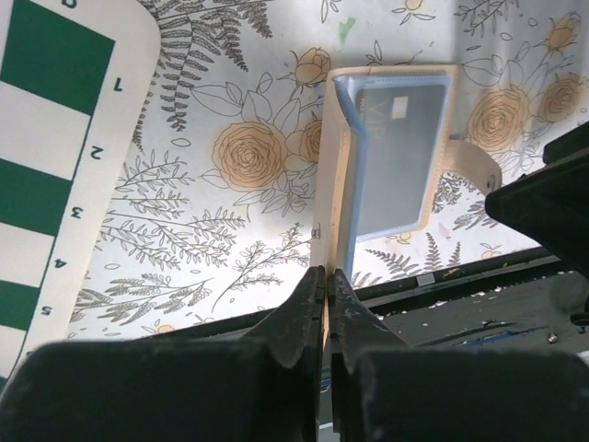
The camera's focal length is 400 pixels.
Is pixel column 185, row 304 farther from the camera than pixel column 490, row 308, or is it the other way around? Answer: Pixel column 490, row 308.
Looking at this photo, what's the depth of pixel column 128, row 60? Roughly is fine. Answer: 19 cm.
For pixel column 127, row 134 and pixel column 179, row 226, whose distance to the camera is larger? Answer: Pixel column 179, row 226.
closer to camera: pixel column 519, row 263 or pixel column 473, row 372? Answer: Pixel column 473, row 372.
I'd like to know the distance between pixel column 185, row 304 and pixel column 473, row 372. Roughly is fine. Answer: 26 cm.
